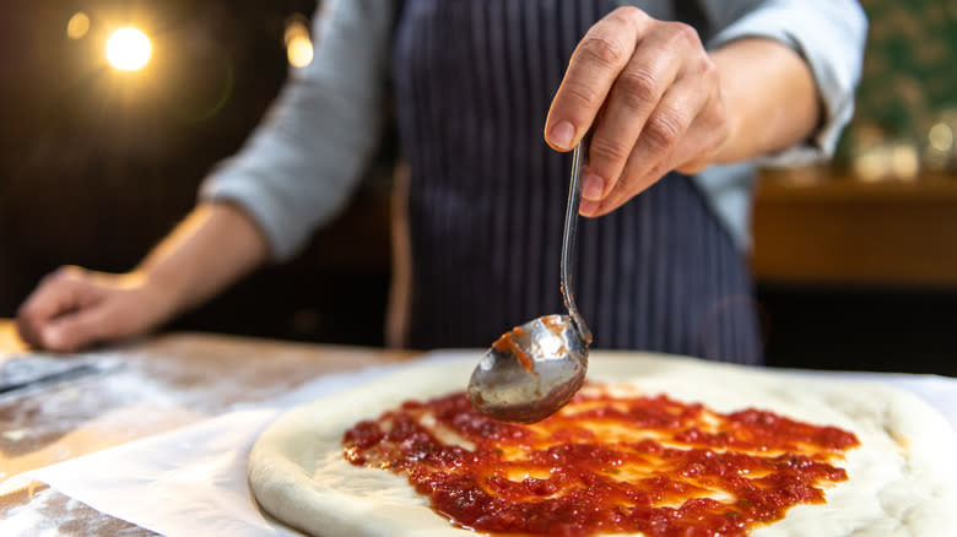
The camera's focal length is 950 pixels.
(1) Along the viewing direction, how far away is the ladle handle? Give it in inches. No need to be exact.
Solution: 22 in
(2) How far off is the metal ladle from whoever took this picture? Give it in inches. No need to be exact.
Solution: 23 in
